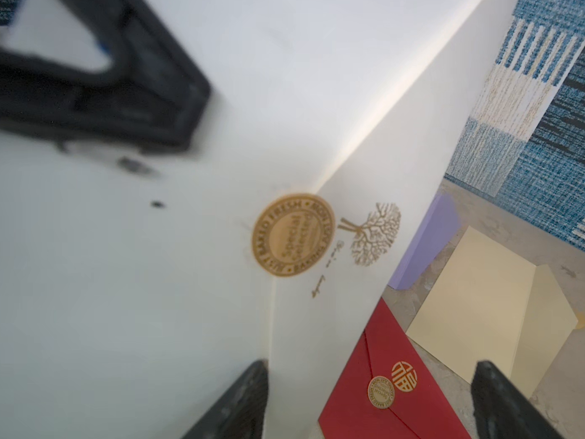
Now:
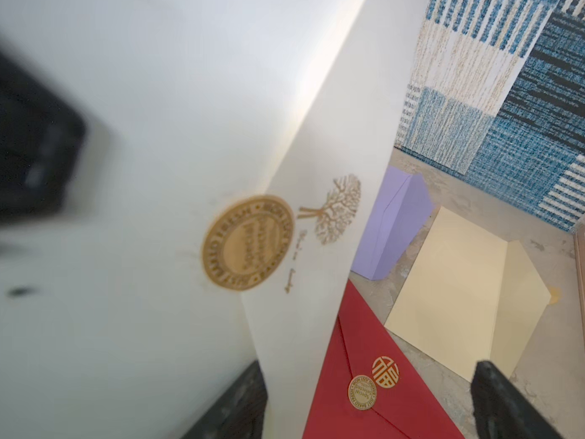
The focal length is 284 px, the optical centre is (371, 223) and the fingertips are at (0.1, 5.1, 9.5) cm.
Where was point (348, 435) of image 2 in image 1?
[365, 429]
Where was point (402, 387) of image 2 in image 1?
[419, 393]
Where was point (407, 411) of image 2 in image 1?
[422, 415]
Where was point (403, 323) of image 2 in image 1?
[424, 333]
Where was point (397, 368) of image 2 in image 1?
[415, 374]
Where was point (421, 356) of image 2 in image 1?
[441, 366]
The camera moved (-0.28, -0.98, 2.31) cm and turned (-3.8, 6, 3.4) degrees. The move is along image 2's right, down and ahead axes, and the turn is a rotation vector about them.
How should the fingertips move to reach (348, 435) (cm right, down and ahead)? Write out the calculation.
Same point in image 1: (365, 429)
Lens distortion: small
With the camera's turn undone = (365, 429) rotated by (3.8, -6, -3.4) degrees = (347, 403)
Disparity in y = 403 - 435 = -32 px
Pixels from centre = 403 - 223 = 180 px
Depth = (focal length · move down - pixels from centre · move ahead) / disparity = (284 · (-0.98) - 180 · 2.31) / (-32) = (-278.32 - 415.8) / (-32) = -694.12 / (-32) = 21.7 cm
Right of the camera ≈ -1.8 cm
Down from the camera ≈ 15.1 cm
From the fingertips = (right, down, depth) - fingertips = (-1.8, 15.1, 21.7) - (0.1, 5.1, 9.5) = (-1.9, 10.0, 12.2) cm
Would the fingertips close on that exact spot? no
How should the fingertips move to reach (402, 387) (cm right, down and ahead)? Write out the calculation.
Same point in image 1: (419, 393)
Lens distortion: small
With the camera's turn undone = (419, 393) rotated by (3.8, -6, -3.4) degrees = (397, 364)
Disparity in y = 364 - 387 = -23 px
Pixels from centre = 364 - 223 = 141 px
Depth = (focal length · move down - pixels from centre · move ahead) / disparity = (284 · (-0.98) - 141 · 2.31) / (-23) = (-278.32 - 325.71) / (-23) = -604.03 / (-23) = 26.3 cm
Right of the camera ≈ 2.8 cm
Down from the camera ≈ 14.3 cm
From the fingertips = (right, down, depth) - fingertips = (2.8, 14.3, 26.3) - (0.1, 5.1, 9.5) = (2.7, 9.2, 16.8) cm
Would the fingertips close on that exact spot? no
